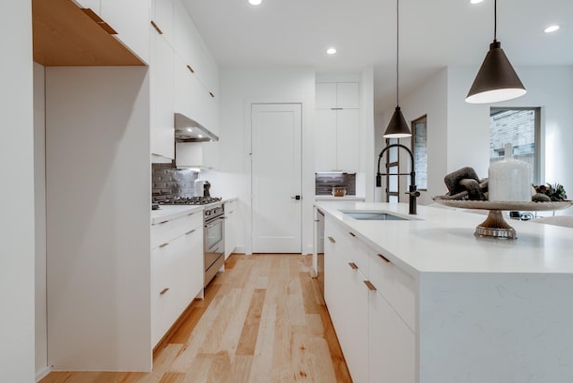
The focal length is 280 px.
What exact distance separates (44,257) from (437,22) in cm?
433

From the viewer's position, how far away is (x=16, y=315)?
729 millimetres

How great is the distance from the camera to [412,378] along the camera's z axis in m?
0.72

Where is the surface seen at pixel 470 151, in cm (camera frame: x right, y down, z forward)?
(299, -65, 468)

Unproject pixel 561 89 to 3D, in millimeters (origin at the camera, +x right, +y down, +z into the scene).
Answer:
(4442, -1644, 4661)

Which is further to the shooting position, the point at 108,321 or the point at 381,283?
the point at 108,321

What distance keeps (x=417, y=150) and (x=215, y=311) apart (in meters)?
5.54

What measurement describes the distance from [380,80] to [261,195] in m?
3.19

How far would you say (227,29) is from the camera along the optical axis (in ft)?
11.4

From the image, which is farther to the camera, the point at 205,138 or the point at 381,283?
the point at 205,138

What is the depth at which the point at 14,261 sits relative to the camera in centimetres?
73

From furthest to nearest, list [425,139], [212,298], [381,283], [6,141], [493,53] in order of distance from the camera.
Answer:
[425,139], [212,298], [493,53], [381,283], [6,141]

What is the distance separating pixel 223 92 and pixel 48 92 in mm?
3182

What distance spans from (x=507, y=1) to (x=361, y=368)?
383 cm

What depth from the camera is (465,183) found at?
45.8 inches

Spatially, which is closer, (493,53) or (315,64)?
(493,53)

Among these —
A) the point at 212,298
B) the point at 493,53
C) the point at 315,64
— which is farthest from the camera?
the point at 315,64

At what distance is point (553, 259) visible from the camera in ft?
2.60

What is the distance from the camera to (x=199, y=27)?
343cm

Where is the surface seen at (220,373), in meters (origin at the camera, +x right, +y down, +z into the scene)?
(-0.39, 1.05, 1.66)

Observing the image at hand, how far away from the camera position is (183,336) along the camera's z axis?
81.1 inches

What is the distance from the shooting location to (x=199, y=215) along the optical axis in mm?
2581

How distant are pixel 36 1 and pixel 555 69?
6532 millimetres
